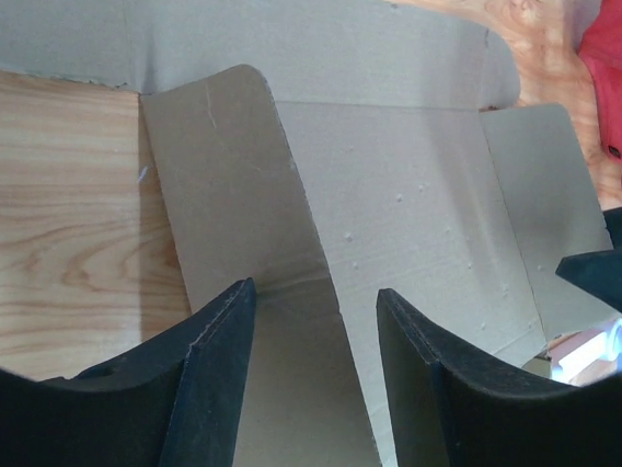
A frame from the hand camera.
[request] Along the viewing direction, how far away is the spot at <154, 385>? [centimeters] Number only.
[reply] 6.3
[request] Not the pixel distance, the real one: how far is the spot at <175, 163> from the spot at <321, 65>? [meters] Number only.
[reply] 0.104
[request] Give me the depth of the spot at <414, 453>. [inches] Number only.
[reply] 3.5
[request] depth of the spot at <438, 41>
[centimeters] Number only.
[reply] 28.9
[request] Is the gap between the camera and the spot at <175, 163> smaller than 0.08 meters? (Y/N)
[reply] N
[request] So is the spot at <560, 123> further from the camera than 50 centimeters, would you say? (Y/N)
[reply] N
